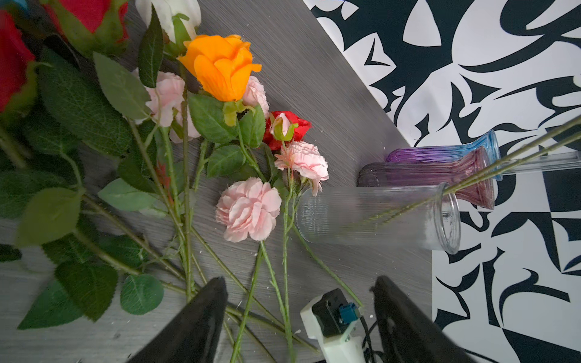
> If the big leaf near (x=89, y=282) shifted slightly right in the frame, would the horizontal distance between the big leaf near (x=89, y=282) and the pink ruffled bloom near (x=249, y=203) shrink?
yes
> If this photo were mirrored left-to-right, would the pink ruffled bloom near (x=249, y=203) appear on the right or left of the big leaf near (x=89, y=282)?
left
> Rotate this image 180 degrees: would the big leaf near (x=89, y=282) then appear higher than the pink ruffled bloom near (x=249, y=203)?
yes
